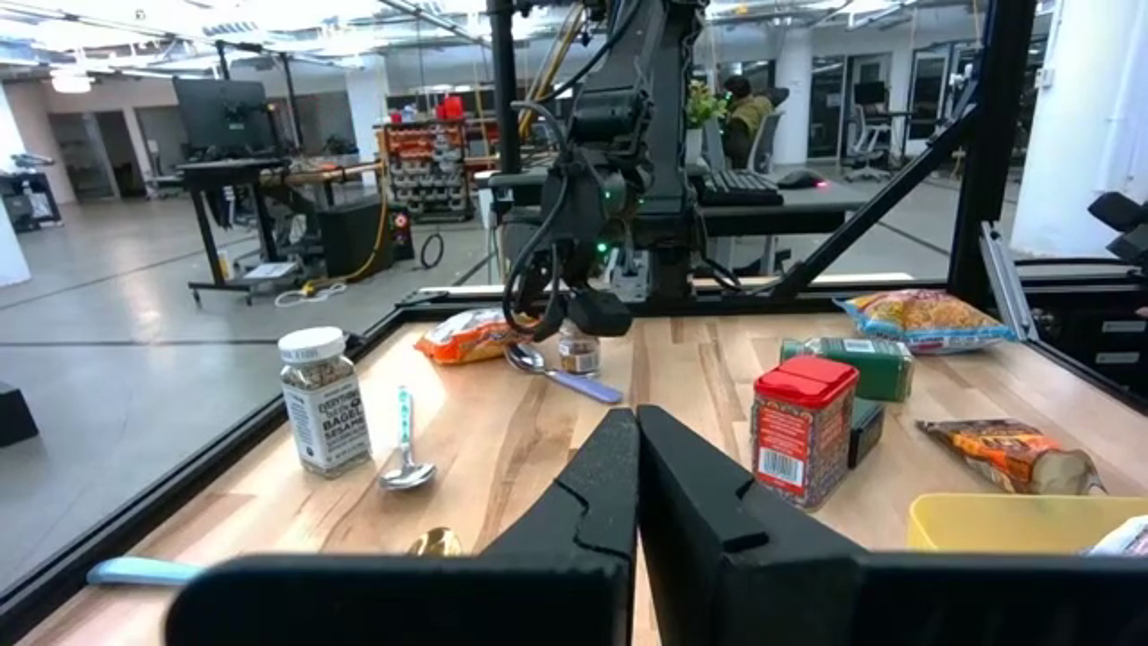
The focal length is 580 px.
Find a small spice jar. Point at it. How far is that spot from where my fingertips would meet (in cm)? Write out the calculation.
Where the fingertips would meet: pixel (633, 430), depth ≈ 11.0 cm
Small spice jar: pixel (320, 383), depth ≈ 42.8 cm
Forward = object depth − fingertip depth = 42.8 − 11.0 = 31.8 cm
Right of the fingertips ≈ -20.2 cm
Down from the fingertips ≈ 2.1 cm
Straight-line distance = √(forward² + right² + down²) = √(31.8² + (-20.2)² + 2.1²) = 37.7 cm
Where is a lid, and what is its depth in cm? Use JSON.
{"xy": [313, 343], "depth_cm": 42.2}
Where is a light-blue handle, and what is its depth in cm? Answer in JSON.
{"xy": [583, 384], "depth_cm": 56.9}
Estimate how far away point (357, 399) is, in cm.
45.3
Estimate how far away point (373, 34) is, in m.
4.701
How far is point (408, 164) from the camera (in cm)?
493.0
